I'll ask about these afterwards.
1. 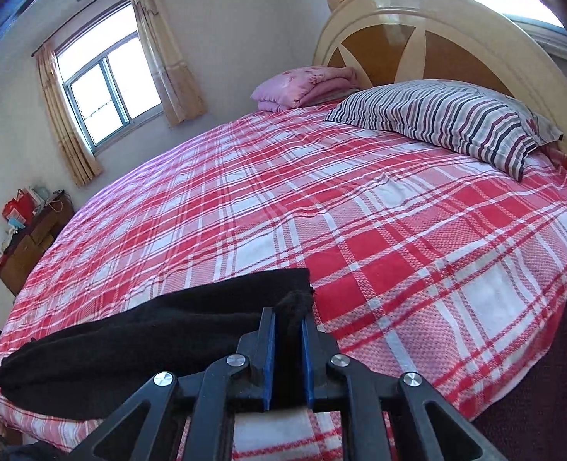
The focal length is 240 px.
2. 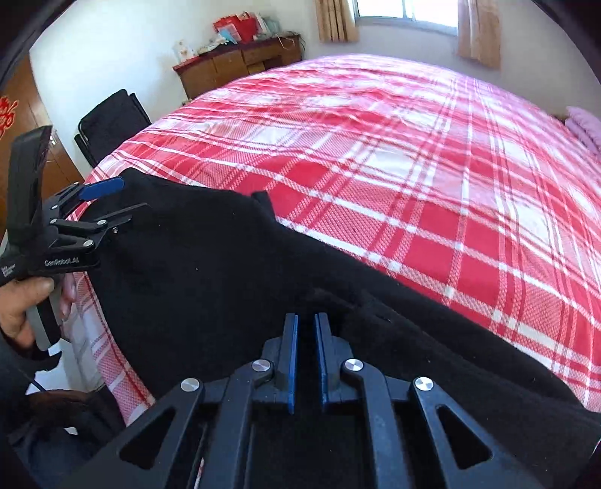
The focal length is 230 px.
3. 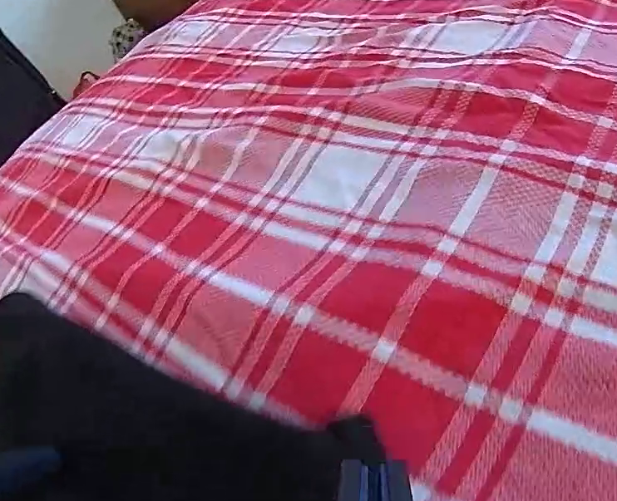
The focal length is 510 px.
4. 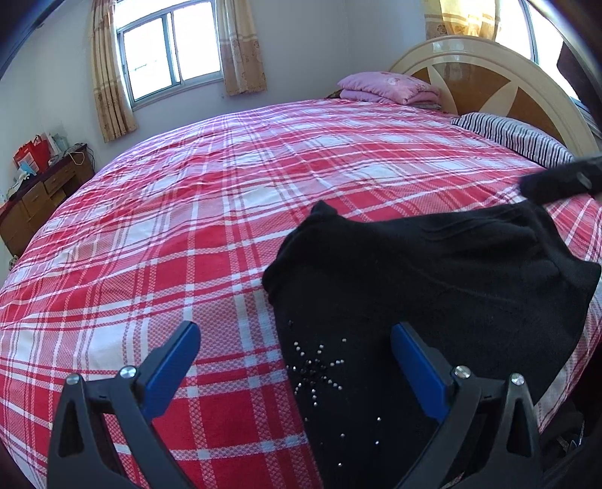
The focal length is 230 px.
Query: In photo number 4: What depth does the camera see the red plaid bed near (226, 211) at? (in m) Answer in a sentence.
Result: Relative to the camera, the red plaid bed near (226, 211) sits at a depth of 0.25 m.
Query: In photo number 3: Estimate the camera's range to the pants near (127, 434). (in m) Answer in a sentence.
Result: The range from the camera to the pants near (127, 434) is 0.19 m.
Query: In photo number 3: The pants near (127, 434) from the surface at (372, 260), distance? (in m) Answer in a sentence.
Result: Measured point to point, the pants near (127, 434) and the surface at (372, 260) are 0.13 m apart.
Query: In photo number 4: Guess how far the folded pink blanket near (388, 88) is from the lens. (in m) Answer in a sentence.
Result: The folded pink blanket near (388, 88) is at a depth of 0.89 m.
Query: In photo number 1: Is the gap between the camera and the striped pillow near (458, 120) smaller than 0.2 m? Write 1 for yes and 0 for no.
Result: 0
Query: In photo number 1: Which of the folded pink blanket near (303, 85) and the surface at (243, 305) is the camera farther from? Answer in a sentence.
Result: Of the folded pink blanket near (303, 85) and the surface at (243, 305), the more remote from the camera is the folded pink blanket near (303, 85).
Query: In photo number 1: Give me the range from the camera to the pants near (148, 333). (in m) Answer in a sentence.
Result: The distance between the lens and the pants near (148, 333) is 0.15 m.
